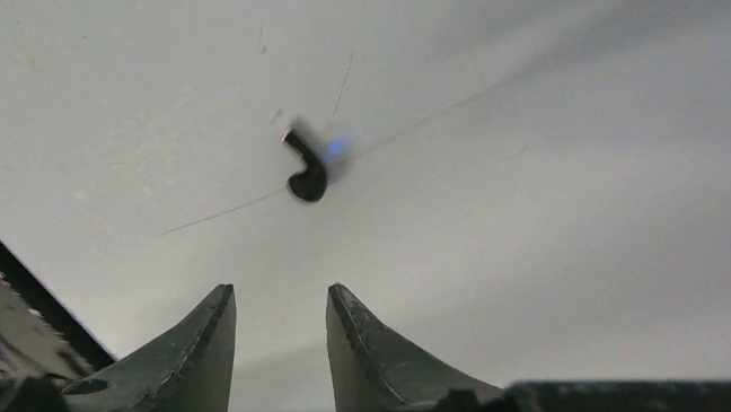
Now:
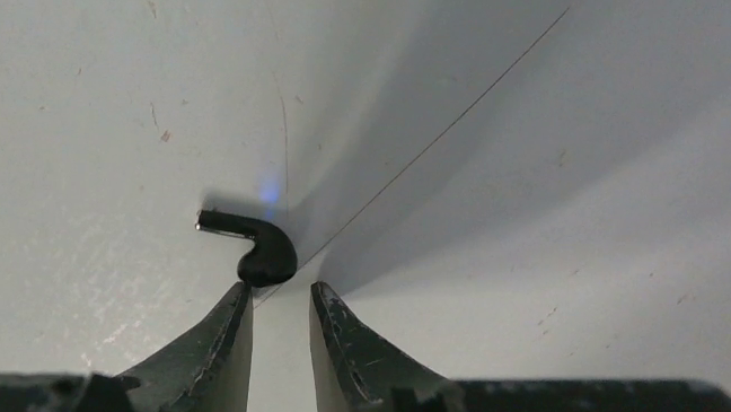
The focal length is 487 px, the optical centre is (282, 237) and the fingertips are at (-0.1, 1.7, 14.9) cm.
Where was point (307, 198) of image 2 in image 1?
[349, 129]
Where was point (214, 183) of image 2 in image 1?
[286, 96]
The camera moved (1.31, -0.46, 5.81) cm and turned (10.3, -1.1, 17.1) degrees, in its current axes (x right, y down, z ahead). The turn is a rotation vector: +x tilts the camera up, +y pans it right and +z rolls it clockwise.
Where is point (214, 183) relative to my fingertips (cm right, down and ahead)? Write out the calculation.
Same point in image 1: (286, 96)
Lens distortion: small
Corrected for the turn = (286, 96) rotated by (-10.3, 1.1, -17.1) degrees = (267, 189)
Shift in x = 267 − 214 = 53 px
Pixels from centre = 267 − 282 = -15 px
Depth = (focal length × move right − pixels from centre × move ahead) / shift = (487 × 1.31 − (-15) × 5.81) / 53 = (637.97 − (-87.15)) / 53 = 725.12 / 53 = 13.7 cm
Right of the camera = (x − centre x) × depth / focal length = (214 − 282) × 13.7 / 487 = -1.9 cm
Down from the camera = (y − centre y) × depth / focal length = (183 − 237) × 13.7 / 487 = -1.5 cm
Offset = (right, down, depth) − fingertips = (-1.9, -1.5, 13.7) − (-0.1, 1.7, 14.9) = (-1.8, -3.2, -1.2) cm
Between the fingers? no
